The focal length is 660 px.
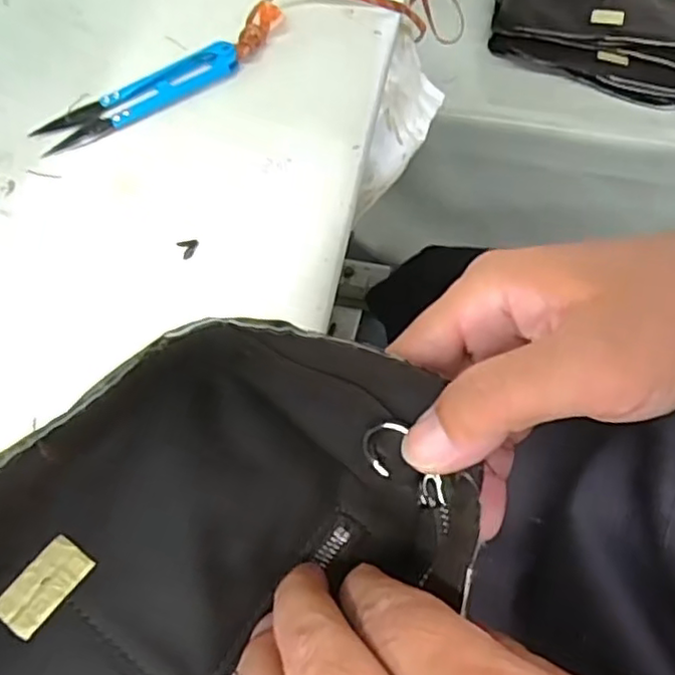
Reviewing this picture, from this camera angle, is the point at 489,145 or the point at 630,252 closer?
the point at 630,252

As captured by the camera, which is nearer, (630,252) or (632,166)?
(630,252)

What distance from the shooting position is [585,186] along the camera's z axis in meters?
0.67

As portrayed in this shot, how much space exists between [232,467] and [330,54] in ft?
0.73

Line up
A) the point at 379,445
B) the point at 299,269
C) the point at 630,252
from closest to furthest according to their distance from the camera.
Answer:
1. the point at 630,252
2. the point at 379,445
3. the point at 299,269

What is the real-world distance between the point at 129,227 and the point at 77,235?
0.02 meters

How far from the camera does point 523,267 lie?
21.4 cm

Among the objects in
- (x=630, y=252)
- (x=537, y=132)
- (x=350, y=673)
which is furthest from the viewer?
(x=537, y=132)

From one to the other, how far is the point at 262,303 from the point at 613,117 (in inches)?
19.84

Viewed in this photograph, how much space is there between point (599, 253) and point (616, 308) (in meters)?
0.03

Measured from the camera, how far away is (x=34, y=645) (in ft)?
0.64

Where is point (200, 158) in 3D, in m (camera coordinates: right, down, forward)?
(-0.063, -0.082, 0.305)

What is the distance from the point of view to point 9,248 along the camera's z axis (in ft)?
0.93

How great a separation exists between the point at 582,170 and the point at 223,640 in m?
0.59

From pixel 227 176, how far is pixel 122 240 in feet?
0.18

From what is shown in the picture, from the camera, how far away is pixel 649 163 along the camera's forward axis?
0.63 m

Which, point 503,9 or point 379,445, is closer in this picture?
point 379,445

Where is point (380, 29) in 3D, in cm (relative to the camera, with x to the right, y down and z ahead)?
(2.2, -16.0, 34.5)

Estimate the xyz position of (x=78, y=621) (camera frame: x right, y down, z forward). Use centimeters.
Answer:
(-7.7, 8.5, 19.9)

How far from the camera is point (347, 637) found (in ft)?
0.55

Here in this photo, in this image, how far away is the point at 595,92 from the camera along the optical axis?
2.093 ft

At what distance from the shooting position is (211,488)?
0.22m

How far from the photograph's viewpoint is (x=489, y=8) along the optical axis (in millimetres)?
686
